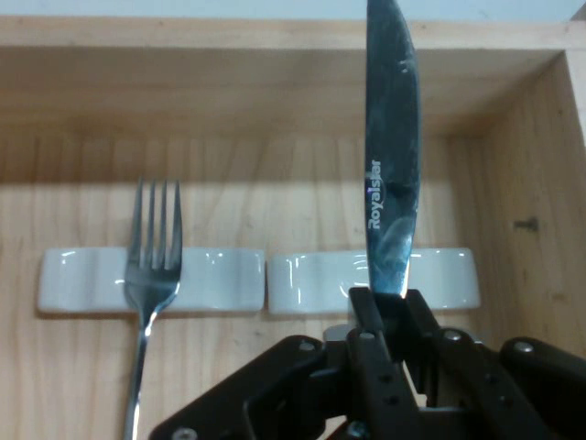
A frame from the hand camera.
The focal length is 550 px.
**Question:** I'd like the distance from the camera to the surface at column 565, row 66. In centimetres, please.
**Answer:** 25.9 cm.

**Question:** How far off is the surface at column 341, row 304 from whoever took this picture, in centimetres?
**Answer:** 29.9 cm.

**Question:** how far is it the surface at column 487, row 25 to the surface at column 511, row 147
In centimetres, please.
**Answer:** 7.3 cm.

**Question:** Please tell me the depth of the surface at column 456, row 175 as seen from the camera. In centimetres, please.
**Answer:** 33.5 cm.

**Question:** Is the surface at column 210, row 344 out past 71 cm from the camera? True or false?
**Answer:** False.

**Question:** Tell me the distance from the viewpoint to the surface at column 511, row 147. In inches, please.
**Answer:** 12.1 in.

